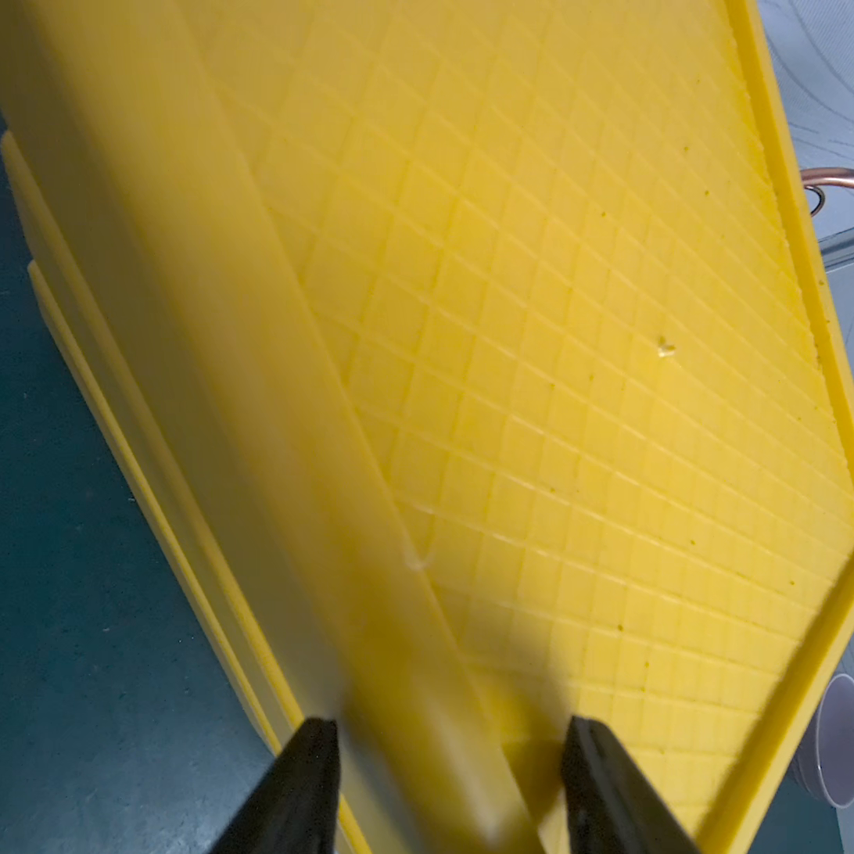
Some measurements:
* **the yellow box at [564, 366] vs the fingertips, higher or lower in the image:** higher
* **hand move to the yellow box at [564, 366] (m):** right: 0.020 / up: 0.057 / forward: 0.034
